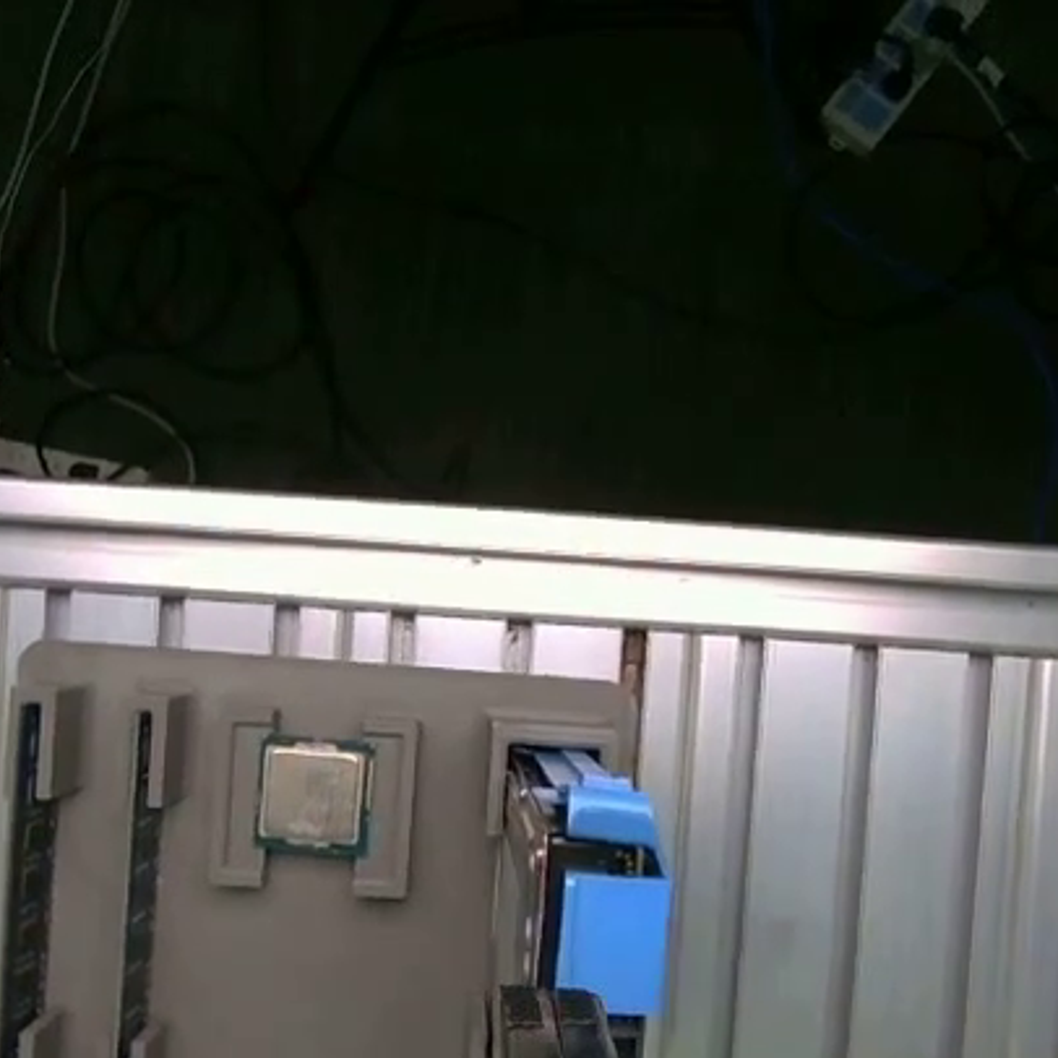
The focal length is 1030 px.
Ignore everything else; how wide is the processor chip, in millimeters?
approx. 34 millimeters
